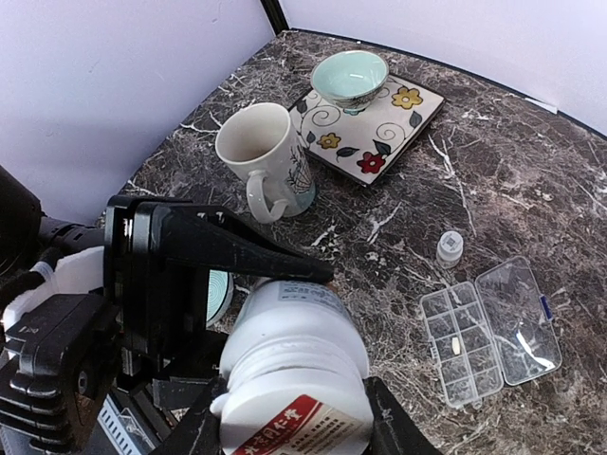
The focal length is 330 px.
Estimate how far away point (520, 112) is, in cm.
40.6
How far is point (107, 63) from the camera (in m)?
0.50
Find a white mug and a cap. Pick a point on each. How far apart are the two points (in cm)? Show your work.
White mug: at (266, 156), depth ~ 32.5 cm
Cap: at (303, 417), depth ~ 6.7 cm
Difference across the image ~ 12.0 cm
Depth difference = 32.5 - 6.7 = 25.8 cm
Distance = sqrt(difference across the image**2 + depth difference**2) = sqrt(12.0**2 + 25.8**2) = 28.5 cm
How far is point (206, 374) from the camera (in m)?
0.14
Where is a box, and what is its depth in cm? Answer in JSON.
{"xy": [488, 332], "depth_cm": 30.3}
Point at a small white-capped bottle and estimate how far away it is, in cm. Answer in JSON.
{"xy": [448, 246], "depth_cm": 31.4}
